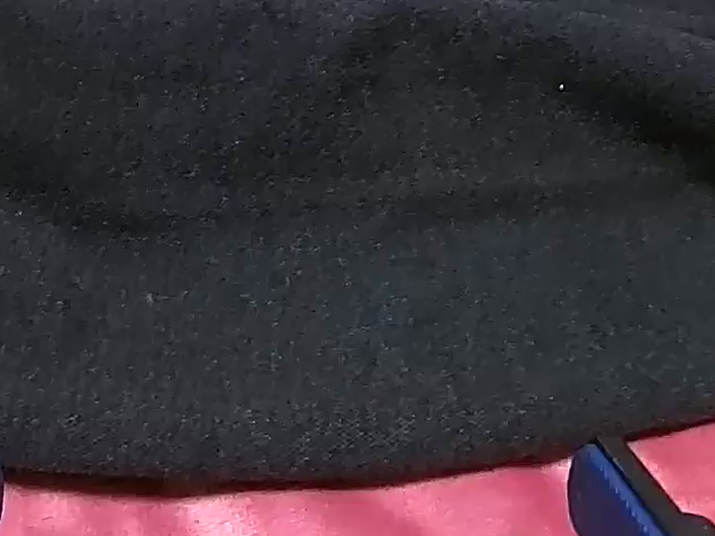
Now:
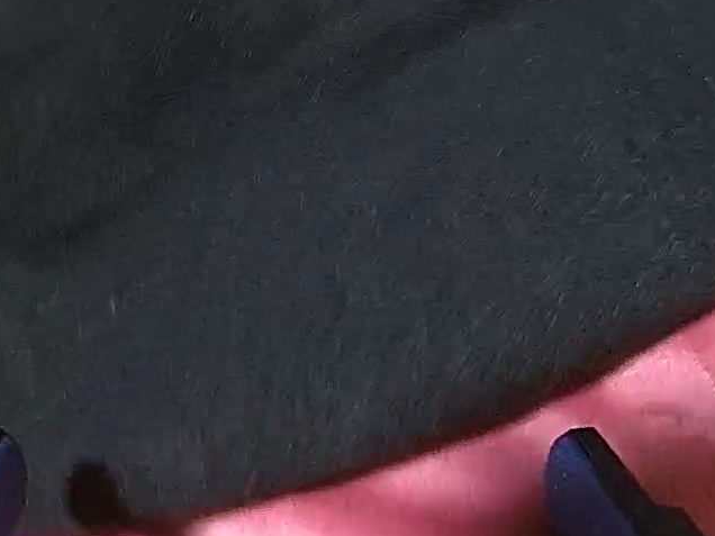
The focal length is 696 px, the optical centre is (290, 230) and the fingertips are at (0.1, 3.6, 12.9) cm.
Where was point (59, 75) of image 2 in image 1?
[190, 101]
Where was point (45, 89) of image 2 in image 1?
[172, 105]
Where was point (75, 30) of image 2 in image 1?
[230, 75]
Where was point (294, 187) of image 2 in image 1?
[340, 276]
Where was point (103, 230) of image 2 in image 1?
[153, 238]
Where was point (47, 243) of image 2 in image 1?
[93, 225]
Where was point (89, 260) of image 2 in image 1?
[132, 256]
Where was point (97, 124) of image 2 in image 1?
[198, 155]
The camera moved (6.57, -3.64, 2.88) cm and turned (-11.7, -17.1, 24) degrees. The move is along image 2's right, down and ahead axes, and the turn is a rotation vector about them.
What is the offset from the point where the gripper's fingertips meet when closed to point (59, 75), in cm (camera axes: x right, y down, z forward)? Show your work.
Same point in image 1: (190, 101)
Lens distortion: significant, but it mostly cancels in the depth
Without the rotation = (190, 101) rotated by (11.7, 17.1, -24) degrees = (317, -37)
Shift in x = 317 - 59 = 258 px
Pixels from centre = 317 - 290 = 27 px
Depth = (focal length · move right - pixels from centre · move ahead) / shift = (696 · 6.57 - 27 · 2.88) / 258 = (4572.72 - 77.76) / 258 = 4494.96 / 258 = 17.4 cm
Right of the camera ≈ -6.1 cm
Down from the camera ≈ -4.1 cm
Offset = (right, down, depth) - fingertips = (-6.1, -4.1, 17.4) - (0.1, 3.6, 12.9) = (-6.2, -7.7, 4.5) cm
Between the fingers? no
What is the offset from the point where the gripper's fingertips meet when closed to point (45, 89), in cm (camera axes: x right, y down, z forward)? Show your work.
Same point in image 1: (172, 105)
Lens distortion: significant, but it mostly cancels in the depth
Without the rotation = (172, 105) rotated by (11.7, 17.1, -24) degrees = (302, -24)
Shift in x = 302 - 45 = 257 px
Pixels from centre = 302 - 290 = 12 px
Depth = (focal length · move right - pixels from centre · move ahead) / shift = (696 · 6.57 - 12 · 2.88) / 257 = (4572.72 - 34.56) / 257 = 4538.16 / 257 = 17.7 cm
Right of the camera ≈ -6.6 cm
Down from the camera ≈ -3.8 cm
Offset = (right, down, depth) - fingertips = (-6.6, -3.8, 17.7) - (0.1, 3.6, 12.9) = (-6.7, -7.4, 4.8) cm
Between the fingers? no
